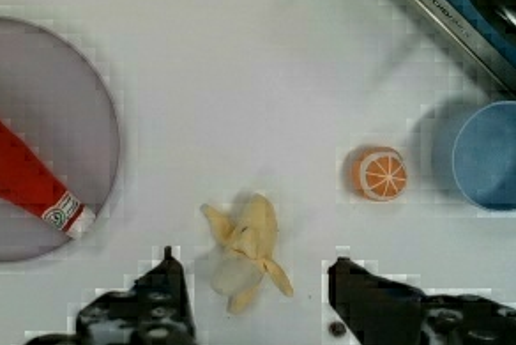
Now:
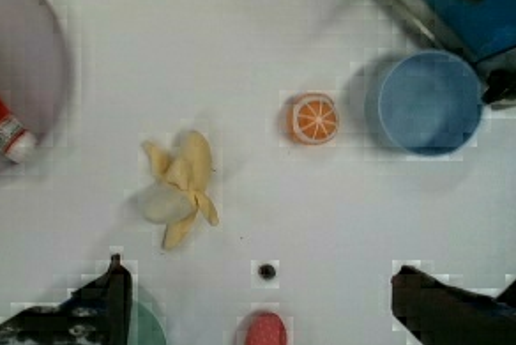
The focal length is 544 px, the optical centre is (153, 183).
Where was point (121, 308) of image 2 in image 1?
on the gripper
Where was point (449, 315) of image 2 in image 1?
on the gripper
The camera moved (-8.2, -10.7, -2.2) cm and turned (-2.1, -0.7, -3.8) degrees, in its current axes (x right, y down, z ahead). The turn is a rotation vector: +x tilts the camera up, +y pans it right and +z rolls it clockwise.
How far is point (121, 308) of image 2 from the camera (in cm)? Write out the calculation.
Match in image 1: it moves with the camera, so can't triangulate
Depth ≈ 12.8 cm
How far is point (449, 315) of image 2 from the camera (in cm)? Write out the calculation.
Match in image 1: it moves with the camera, so can't triangulate
Depth ≈ 13.9 cm
